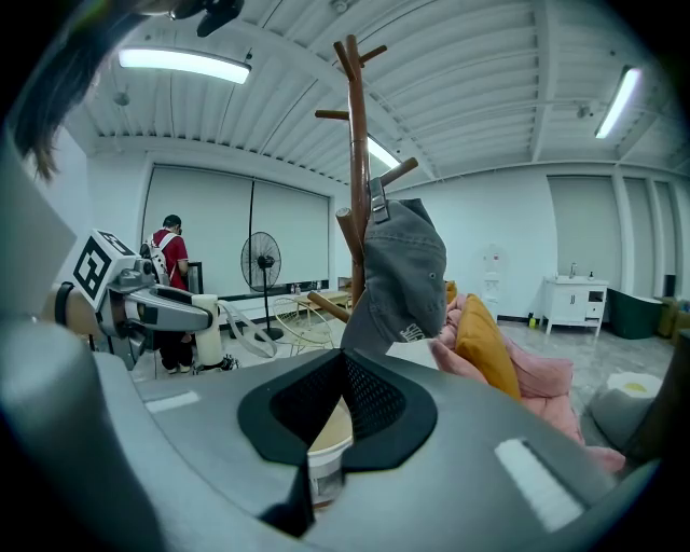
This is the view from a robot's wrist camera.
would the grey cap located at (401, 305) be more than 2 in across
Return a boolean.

True

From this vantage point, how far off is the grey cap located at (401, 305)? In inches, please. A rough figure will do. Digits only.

7

